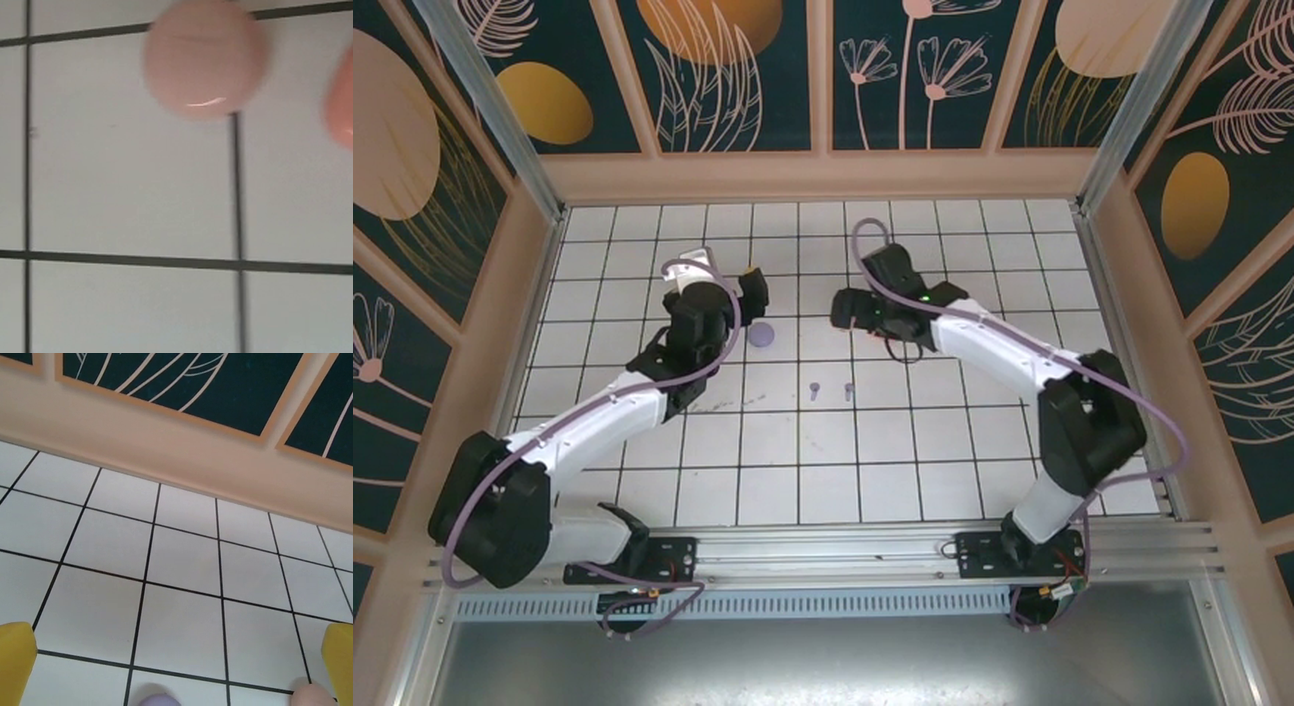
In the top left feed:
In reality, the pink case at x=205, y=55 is 5 centimeters wide.
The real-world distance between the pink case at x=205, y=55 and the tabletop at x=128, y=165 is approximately 6 centimeters.
